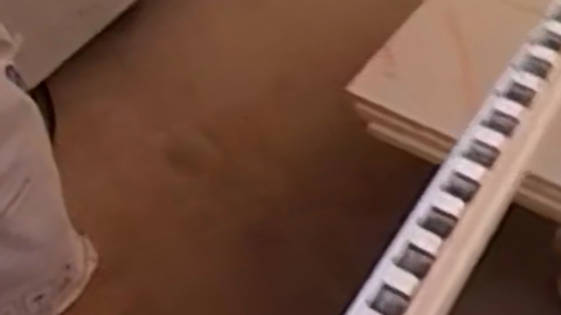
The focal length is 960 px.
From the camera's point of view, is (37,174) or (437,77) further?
(437,77)

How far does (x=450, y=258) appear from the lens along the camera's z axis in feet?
2.711

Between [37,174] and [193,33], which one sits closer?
[37,174]

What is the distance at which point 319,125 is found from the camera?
2.062m

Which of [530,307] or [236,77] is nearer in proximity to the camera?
[530,307]

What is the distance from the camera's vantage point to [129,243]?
1.958m

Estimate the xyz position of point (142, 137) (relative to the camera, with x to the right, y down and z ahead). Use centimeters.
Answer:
(-30.3, -4.4, 211.3)

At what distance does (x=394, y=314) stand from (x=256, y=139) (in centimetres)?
131.4

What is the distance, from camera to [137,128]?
212.5 centimetres

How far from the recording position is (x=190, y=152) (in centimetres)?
207.0

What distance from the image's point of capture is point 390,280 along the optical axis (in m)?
0.790

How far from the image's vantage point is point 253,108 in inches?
83.63

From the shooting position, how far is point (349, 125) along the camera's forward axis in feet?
6.714

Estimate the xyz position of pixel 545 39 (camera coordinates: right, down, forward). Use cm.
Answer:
(28.2, -12.6, 103.8)

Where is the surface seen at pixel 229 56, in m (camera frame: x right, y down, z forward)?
(-0.120, -0.235, 2.242)

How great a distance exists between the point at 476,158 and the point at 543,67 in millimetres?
161

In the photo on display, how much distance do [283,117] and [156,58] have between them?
37.3 centimetres

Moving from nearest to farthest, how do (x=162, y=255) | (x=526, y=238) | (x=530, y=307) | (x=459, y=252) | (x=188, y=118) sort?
(x=459, y=252) < (x=530, y=307) < (x=526, y=238) < (x=162, y=255) < (x=188, y=118)

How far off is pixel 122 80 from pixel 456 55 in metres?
0.778

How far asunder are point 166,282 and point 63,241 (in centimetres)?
28.0

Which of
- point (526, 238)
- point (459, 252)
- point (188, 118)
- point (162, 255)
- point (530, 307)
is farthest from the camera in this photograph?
point (188, 118)

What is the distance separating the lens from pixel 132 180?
80.85 inches

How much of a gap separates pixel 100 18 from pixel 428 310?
1373 millimetres
